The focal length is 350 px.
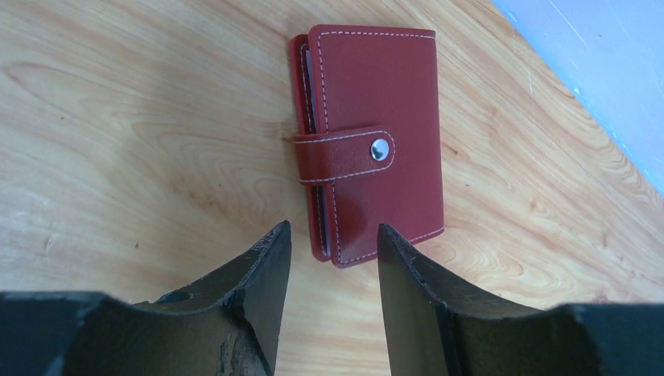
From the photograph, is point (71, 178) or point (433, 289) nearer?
point (433, 289)

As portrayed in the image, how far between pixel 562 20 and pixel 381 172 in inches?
6.27

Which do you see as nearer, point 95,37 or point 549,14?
point 95,37

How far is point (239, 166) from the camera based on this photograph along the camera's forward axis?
0.146m

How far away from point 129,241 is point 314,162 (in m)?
0.076

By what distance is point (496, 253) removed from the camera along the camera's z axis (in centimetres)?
24.9

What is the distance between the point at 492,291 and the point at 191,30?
9.82 inches

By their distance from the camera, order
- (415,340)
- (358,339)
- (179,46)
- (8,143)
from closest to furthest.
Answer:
(415,340), (8,143), (179,46), (358,339)

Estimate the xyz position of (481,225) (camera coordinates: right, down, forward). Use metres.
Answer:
(0.102, 0.026, 0.236)

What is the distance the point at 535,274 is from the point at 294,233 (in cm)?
22.5

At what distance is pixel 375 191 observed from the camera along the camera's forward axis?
0.161 m

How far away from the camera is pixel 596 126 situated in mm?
303

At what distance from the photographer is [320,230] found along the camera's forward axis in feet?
0.525

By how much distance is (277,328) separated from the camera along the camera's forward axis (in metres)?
0.112

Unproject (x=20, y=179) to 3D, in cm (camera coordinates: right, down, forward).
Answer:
(-9.9, -0.3, 11.1)

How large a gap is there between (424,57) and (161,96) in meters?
0.116

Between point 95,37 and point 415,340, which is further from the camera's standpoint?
point 95,37

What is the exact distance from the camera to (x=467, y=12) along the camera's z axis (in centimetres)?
20.3

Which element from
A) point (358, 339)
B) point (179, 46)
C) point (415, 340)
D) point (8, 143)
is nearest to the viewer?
point (415, 340)

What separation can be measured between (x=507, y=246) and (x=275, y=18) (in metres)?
0.221

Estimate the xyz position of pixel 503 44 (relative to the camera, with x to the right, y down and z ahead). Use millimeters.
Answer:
(111, -93, 223)

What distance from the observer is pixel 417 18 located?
0.184 meters

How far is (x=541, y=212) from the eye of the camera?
0.273 metres
